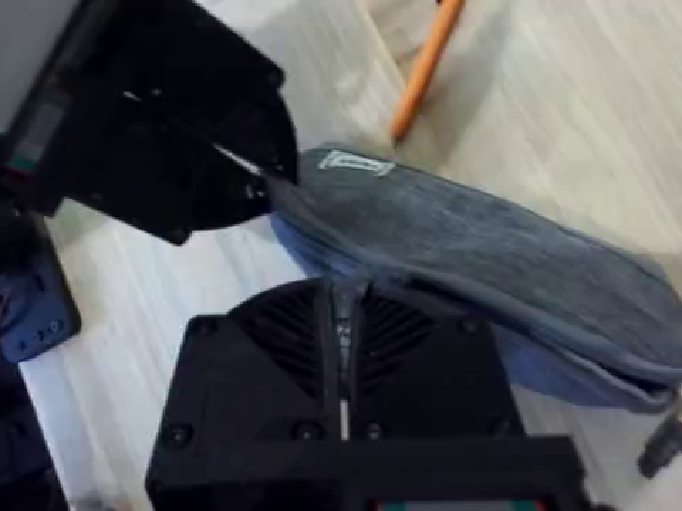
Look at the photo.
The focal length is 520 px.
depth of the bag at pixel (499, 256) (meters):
0.230
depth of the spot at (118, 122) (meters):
0.184
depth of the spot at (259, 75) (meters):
0.204
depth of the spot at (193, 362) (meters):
0.134
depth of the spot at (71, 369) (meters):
0.391
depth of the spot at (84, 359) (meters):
0.387
